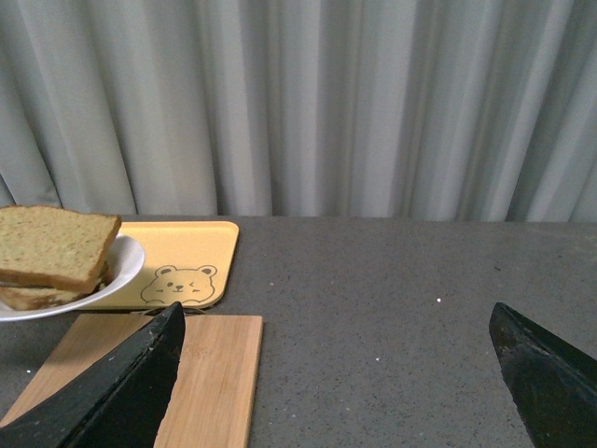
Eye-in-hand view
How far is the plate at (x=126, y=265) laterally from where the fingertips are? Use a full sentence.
The left/right gap between the gripper fingers and the plate at (x=126, y=265) measures 8.4 inches to the left.
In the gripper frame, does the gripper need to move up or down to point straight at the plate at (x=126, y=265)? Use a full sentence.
To aim directly at the plate at (x=126, y=265), the end effector must shift, in its own frame, down.
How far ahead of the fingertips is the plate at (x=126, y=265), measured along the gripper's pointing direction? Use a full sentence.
The gripper's remaining advance to be level with the plate at (x=126, y=265) is 11.1 inches.
